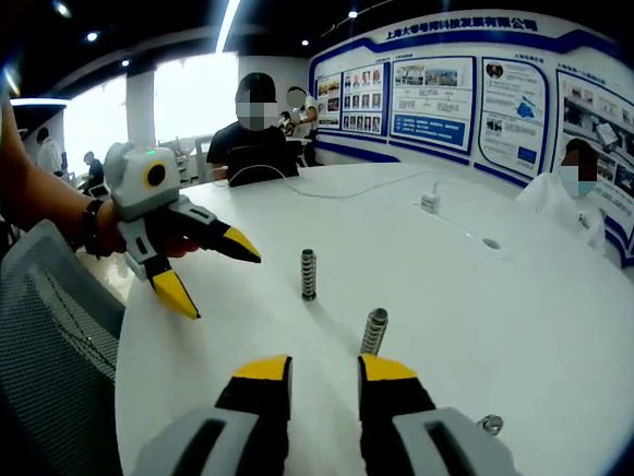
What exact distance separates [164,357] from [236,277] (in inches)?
5.41

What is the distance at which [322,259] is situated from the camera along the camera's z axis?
0.314m

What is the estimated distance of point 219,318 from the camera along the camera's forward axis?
21.5cm

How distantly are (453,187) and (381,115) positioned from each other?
2.522 metres

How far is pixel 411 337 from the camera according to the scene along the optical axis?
0.632ft

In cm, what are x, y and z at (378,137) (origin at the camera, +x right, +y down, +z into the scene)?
(84.2, -142.7, 292.8)

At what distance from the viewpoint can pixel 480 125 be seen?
155.7 cm

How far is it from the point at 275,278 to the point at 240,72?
16.309ft

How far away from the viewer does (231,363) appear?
0.169 meters

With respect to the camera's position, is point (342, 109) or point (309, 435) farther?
point (342, 109)

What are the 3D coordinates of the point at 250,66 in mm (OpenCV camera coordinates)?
(-1387, -3525, 3586)

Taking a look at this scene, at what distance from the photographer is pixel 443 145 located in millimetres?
2040

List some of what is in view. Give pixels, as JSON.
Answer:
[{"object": "short bare metal pin", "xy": [490, 425]}]

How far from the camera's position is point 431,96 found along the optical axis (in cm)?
193.3

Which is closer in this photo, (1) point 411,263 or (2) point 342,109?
(1) point 411,263

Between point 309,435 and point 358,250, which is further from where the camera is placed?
point 358,250

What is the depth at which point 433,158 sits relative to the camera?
2.215 m

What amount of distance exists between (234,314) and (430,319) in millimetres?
208
